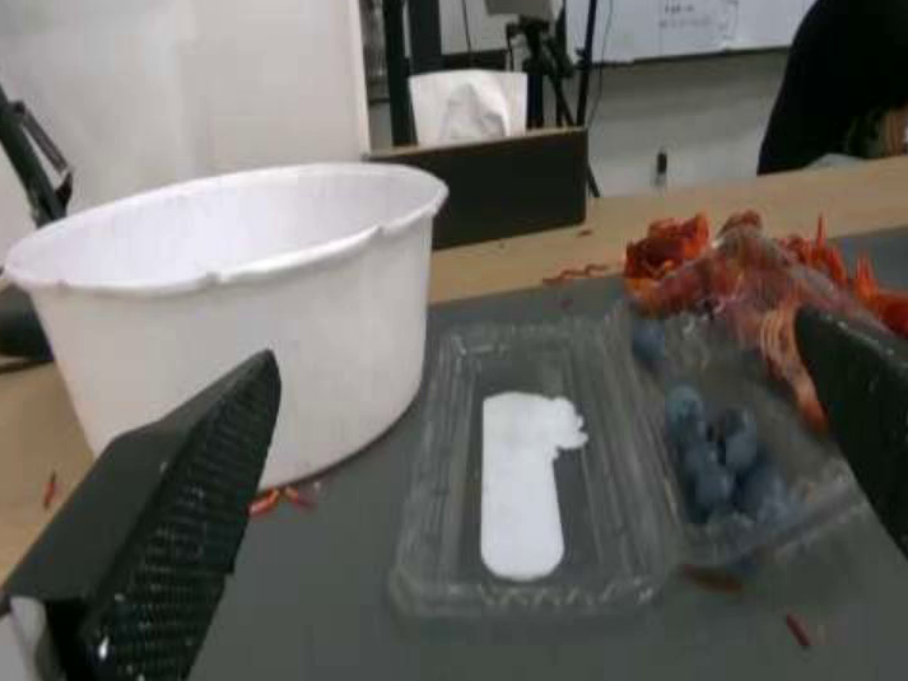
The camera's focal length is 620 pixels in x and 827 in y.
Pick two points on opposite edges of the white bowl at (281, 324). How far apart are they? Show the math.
Actual span ≈ 18.1 cm
Opposite edges: (56, 365), (427, 299)
Apparent span = √((427 - 56)² + (365 - 299)²) = 377 px
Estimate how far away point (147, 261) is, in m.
0.388
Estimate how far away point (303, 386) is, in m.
0.288
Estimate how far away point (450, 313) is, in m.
0.443
